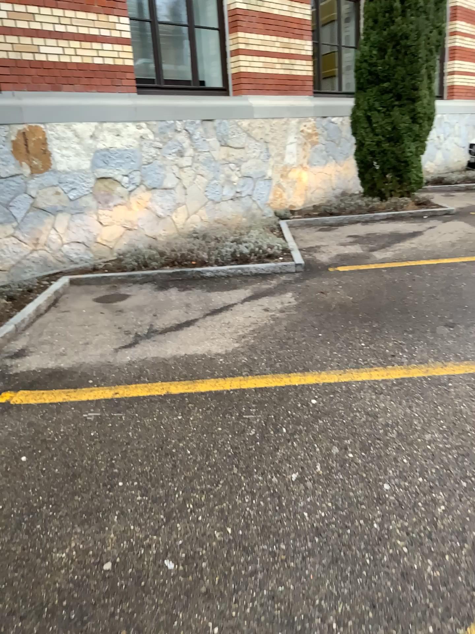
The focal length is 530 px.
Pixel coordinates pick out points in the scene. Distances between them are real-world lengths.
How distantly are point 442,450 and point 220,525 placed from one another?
3.24 feet

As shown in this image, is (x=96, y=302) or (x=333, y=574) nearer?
(x=333, y=574)

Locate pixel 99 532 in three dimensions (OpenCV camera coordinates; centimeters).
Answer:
(-50, 81, 192)

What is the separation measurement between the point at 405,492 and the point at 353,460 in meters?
0.27

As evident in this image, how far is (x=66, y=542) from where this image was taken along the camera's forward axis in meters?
1.88

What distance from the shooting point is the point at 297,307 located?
13.5ft

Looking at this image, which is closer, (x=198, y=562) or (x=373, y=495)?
(x=198, y=562)

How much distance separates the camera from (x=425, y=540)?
1.76 meters

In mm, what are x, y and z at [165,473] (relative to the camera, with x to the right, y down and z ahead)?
(-299, 689, 2227)

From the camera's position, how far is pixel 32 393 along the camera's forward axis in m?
2.94

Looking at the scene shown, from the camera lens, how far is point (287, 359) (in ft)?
10.6

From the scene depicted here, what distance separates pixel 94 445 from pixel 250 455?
29.0 inches

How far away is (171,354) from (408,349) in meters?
1.49

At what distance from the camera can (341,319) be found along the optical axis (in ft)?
12.4

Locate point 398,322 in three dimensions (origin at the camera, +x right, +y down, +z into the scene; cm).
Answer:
(112, 8, 363)

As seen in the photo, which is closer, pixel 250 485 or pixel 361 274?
pixel 250 485

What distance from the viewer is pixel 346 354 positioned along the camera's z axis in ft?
10.5

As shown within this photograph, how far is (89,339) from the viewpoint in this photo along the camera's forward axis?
12.3 feet

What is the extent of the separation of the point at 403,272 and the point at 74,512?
3652 millimetres

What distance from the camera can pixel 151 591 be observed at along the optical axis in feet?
5.42

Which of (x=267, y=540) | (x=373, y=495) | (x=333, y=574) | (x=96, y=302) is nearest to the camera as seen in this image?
(x=333, y=574)

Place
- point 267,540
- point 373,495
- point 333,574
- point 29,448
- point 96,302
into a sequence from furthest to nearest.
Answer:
point 96,302, point 29,448, point 373,495, point 267,540, point 333,574

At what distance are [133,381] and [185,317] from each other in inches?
42.5
